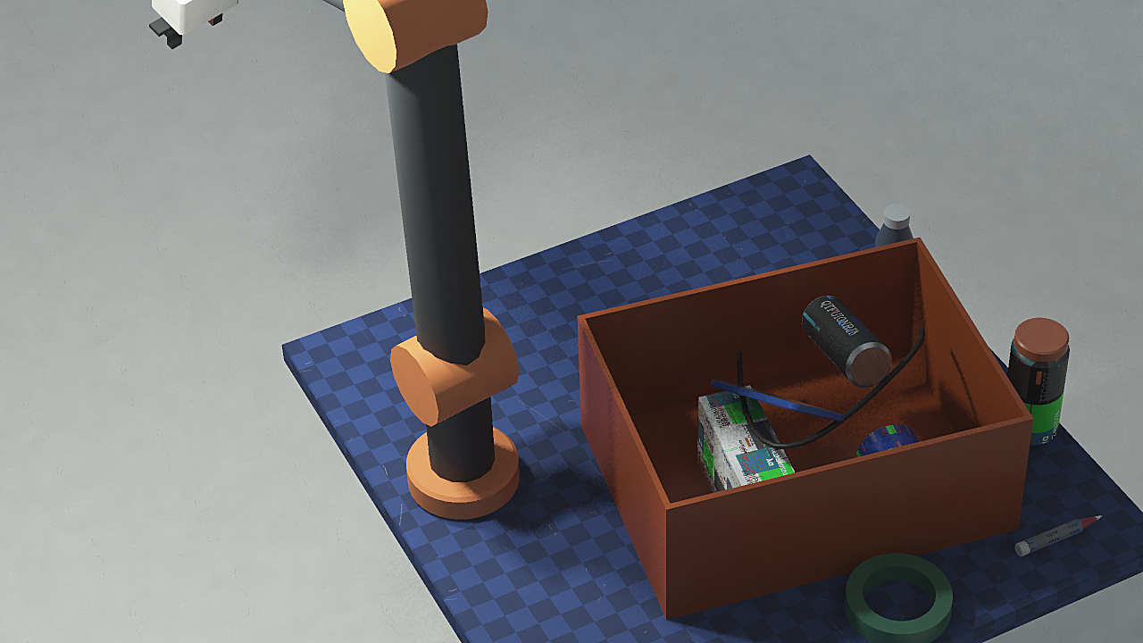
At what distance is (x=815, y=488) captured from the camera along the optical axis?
2.609 m

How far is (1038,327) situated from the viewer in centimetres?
277.5

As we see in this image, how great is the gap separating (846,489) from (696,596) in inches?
7.64

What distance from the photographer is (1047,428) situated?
9.265 feet

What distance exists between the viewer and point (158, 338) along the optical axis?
4.318m

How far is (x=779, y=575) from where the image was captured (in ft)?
8.806

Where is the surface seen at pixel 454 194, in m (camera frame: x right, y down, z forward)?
(-0.115, -0.125, 2.521)

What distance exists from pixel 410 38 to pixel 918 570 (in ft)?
2.625

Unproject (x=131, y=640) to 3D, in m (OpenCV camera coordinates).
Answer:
(-0.660, 0.479, 3.836)

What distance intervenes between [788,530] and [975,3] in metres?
2.515

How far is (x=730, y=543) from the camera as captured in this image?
2625mm

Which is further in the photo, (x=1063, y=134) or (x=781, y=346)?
(x=1063, y=134)

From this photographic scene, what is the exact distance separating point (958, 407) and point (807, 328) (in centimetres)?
19.6

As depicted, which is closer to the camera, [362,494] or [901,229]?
[901,229]

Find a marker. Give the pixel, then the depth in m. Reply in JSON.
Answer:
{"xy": [1054, 535], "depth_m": 2.730}

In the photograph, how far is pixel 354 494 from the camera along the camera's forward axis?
4043mm

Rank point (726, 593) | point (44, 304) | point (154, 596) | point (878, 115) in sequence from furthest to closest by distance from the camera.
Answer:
point (878, 115), point (44, 304), point (154, 596), point (726, 593)

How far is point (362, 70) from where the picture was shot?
484.4cm
